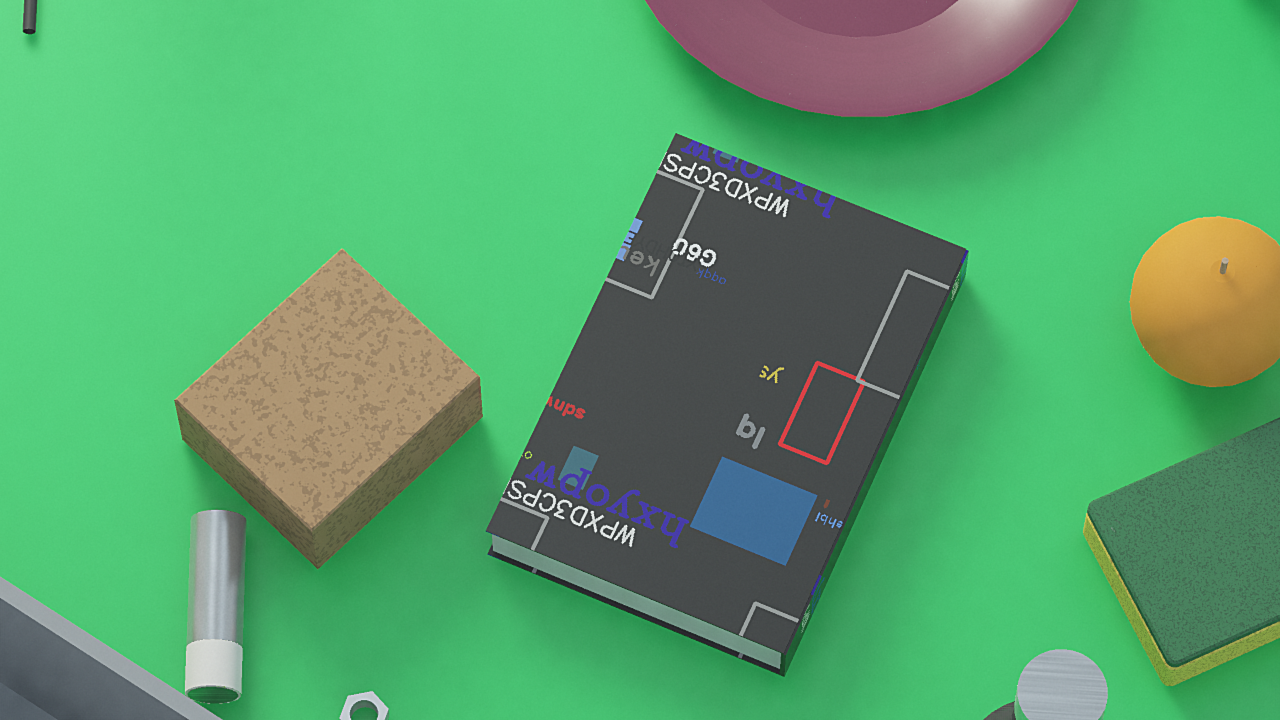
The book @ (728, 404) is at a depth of 2.16 m.
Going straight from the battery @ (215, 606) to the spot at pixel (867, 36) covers 0.35 m.
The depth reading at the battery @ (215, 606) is 2.14 m.
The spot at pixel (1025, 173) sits 2.23 m from the camera.
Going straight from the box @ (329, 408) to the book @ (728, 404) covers 0.15 m.
